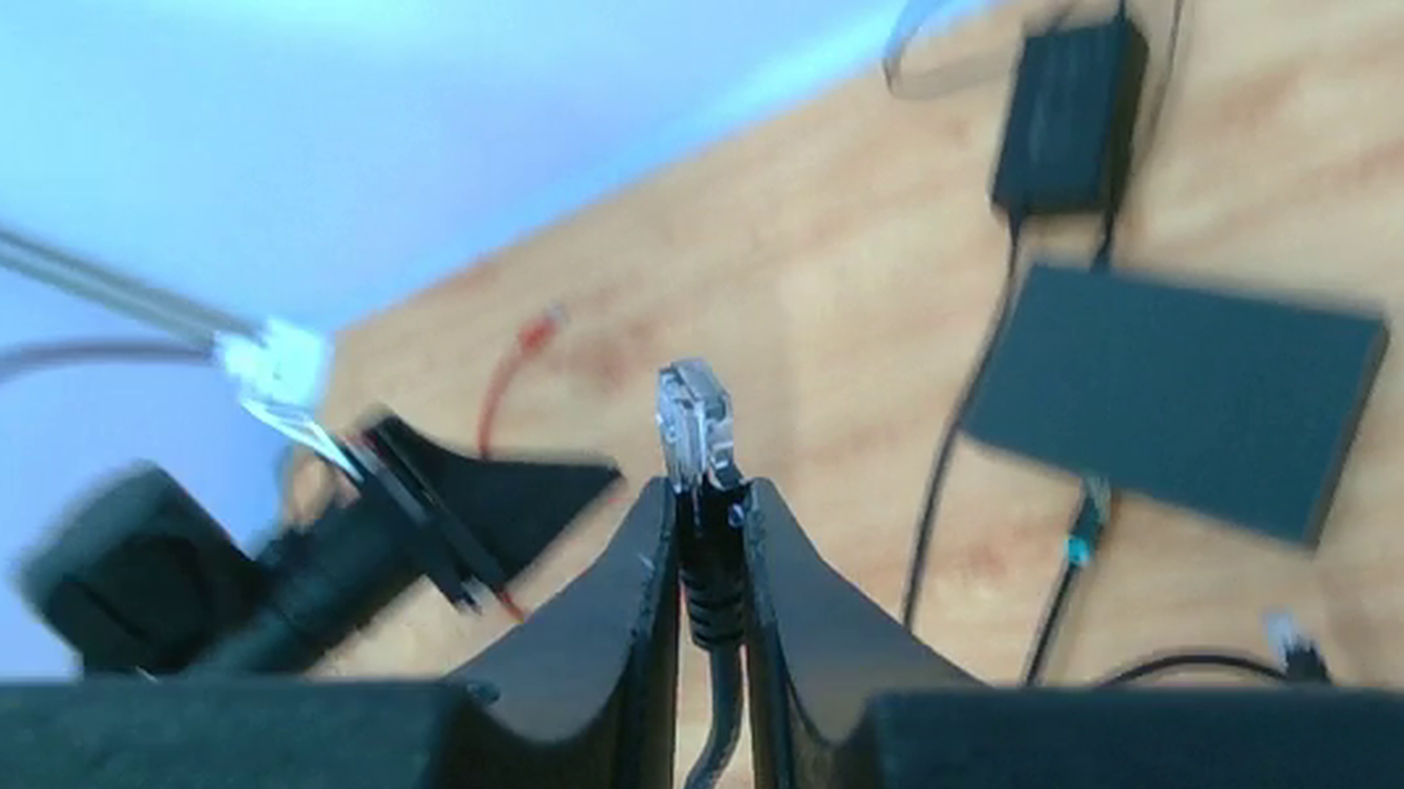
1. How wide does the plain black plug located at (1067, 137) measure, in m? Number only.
0.062
